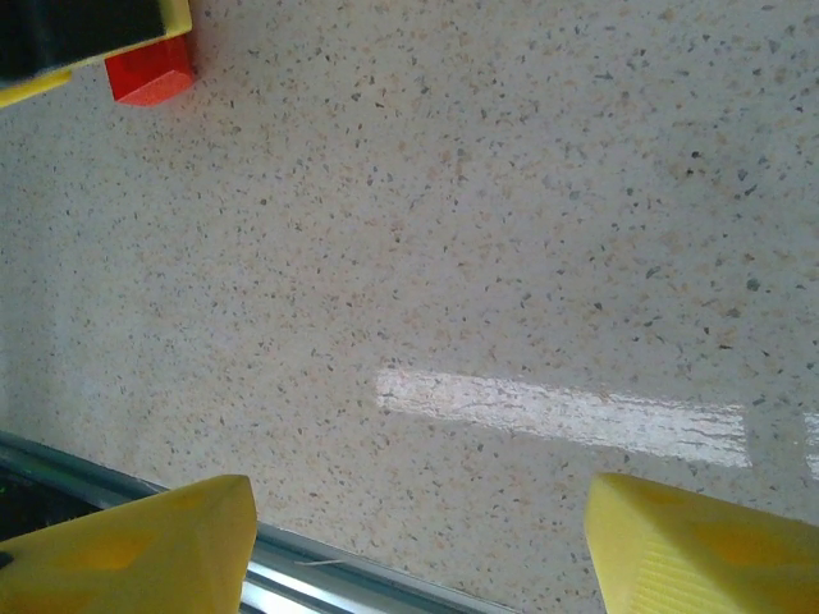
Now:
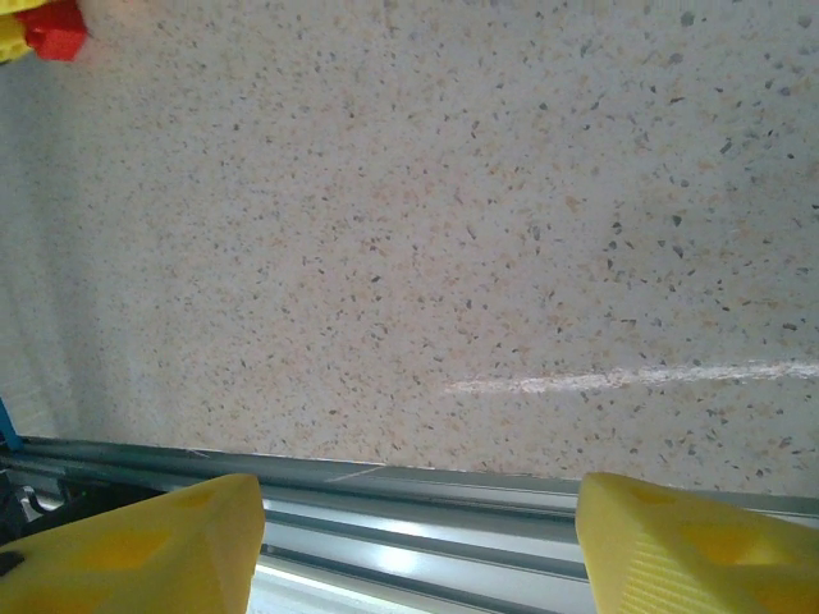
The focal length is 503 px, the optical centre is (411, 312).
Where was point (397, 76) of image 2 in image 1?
[455, 222]
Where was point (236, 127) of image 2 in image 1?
[263, 201]
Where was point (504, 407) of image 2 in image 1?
[493, 543]
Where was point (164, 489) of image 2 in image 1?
[101, 506]
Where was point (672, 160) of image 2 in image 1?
[707, 395]
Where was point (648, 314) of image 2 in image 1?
hidden
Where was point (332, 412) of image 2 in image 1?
[312, 494]
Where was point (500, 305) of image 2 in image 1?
[512, 458]
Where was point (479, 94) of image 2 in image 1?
[537, 271]
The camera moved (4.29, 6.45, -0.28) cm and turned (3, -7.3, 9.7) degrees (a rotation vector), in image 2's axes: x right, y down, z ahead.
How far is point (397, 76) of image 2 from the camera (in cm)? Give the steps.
In image 1: (455, 222)
Lens distortion: small
Corrected for the turn = (455, 222) rotated by (-3, 7.3, -9.7) degrees = (506, 236)
Parallax in y = 236 - 76 = 160 px
Pixels from centre = 236 - 312 = -76 px
Depth = (focal length * move down - pixels from centre * move ahead) / parallax = (503 * 6.45 - (-76) * (-0.28)) / 160 = (3244.35 - 21.28) / 160 = 3223.07 / 160 = 20.1 cm
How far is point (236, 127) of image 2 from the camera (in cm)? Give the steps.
In image 1: (263, 201)
Lens distortion: small
Corrected for the turn = (263, 201) rotated by (-3, 7.3, -9.7) degrees = (318, 251)
Parallax in y = 251 - 127 = 124 px
Pixels from centre = 251 - 312 = -61 px
Depth = (focal length * move down - pixels from centre * move ahead) / parallax = (503 * 6.45 - (-61) * (-0.28)) / 124 = (3244.35 - 17.08) / 124 = 3227.27 / 124 = 26.0 cm
